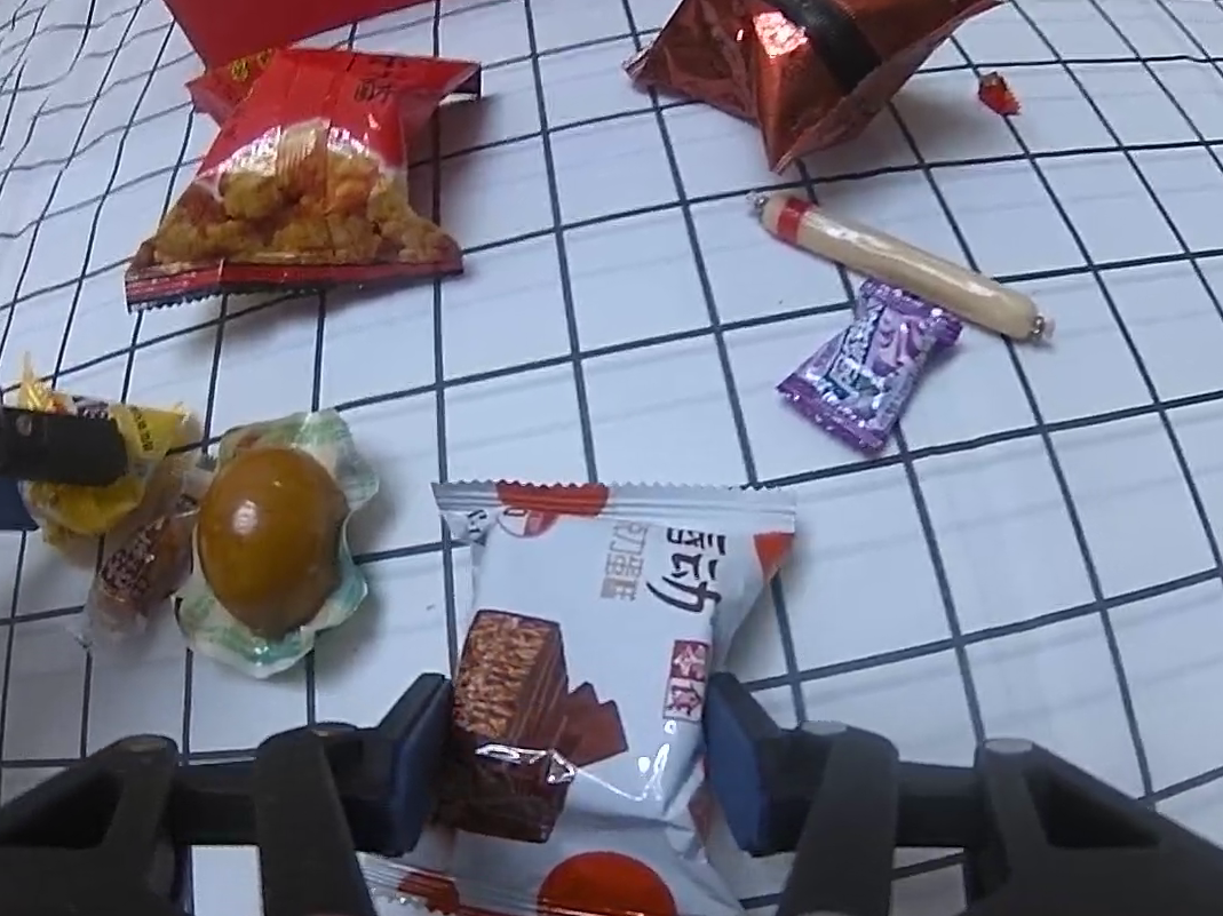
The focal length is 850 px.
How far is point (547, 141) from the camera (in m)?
0.26
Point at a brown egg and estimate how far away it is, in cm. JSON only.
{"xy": [270, 516], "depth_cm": 19.0}
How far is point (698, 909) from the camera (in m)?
0.12
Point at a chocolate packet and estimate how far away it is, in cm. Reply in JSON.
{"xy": [799, 37], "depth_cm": 20.1}
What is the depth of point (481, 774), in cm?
13.1
